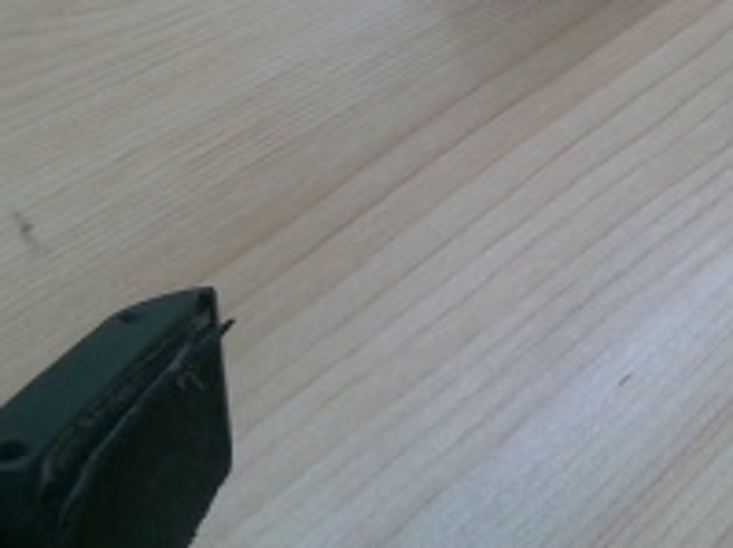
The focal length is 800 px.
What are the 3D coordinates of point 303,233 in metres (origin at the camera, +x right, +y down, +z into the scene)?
(-0.014, -0.010, 0.195)

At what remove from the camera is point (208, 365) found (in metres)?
0.093

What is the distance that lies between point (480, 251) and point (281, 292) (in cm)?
4.7

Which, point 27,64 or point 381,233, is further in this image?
point 27,64

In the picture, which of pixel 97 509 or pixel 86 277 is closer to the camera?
pixel 97 509

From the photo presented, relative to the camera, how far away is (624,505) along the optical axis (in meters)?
0.153

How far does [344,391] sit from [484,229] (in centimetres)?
5.1

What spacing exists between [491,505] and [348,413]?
3.6 centimetres

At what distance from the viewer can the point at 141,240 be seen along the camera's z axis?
0.199 metres

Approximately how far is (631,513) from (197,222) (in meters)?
0.120

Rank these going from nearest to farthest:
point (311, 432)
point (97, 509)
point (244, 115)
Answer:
1. point (97, 509)
2. point (311, 432)
3. point (244, 115)

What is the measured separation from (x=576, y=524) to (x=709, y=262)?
69mm

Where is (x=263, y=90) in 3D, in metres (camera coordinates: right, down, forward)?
(-0.027, -0.049, 0.219)

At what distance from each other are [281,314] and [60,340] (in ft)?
0.162

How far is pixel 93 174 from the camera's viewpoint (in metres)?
0.211

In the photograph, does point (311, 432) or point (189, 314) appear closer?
point (189, 314)

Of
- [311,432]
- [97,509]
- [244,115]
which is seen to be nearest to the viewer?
[97,509]

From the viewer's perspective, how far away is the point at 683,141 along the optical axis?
0.638 feet

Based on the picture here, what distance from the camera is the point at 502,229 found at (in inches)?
7.41

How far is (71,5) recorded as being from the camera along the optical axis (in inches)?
9.57

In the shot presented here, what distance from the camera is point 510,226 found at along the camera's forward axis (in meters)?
0.189

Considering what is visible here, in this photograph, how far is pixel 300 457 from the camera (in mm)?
167

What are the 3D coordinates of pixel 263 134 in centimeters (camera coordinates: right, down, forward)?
(-2.6, -3.6, 21.1)
